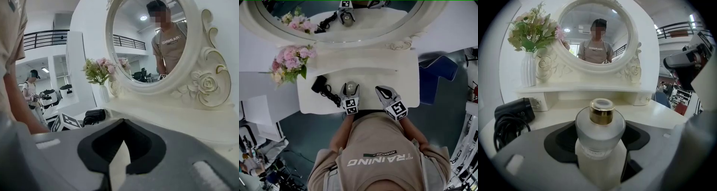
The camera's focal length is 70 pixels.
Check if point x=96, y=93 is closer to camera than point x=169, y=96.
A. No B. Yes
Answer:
A
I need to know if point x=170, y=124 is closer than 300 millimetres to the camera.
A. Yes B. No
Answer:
A
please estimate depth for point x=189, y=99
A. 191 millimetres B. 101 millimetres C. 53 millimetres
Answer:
A
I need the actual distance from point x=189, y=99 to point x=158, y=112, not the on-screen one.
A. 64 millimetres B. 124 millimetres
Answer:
B
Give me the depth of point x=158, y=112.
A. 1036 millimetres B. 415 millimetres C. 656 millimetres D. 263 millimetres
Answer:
D
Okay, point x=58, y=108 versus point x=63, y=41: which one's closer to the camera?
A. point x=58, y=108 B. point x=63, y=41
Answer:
A
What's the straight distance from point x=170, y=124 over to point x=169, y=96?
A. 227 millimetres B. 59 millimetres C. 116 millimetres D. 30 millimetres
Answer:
C
